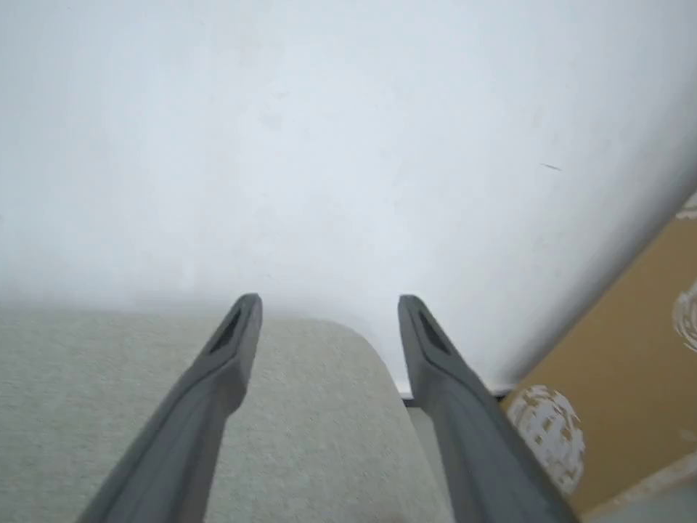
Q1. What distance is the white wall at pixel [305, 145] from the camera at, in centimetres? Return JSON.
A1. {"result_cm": 40}

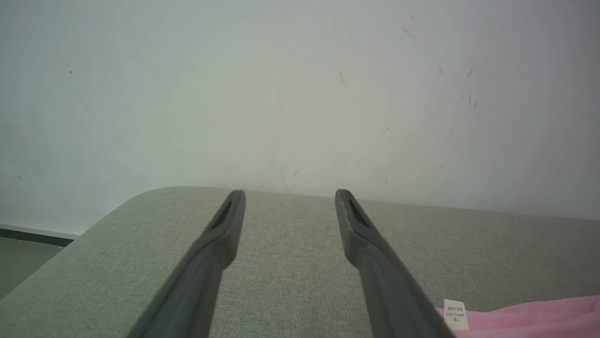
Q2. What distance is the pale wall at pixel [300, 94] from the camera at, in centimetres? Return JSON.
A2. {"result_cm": 52}

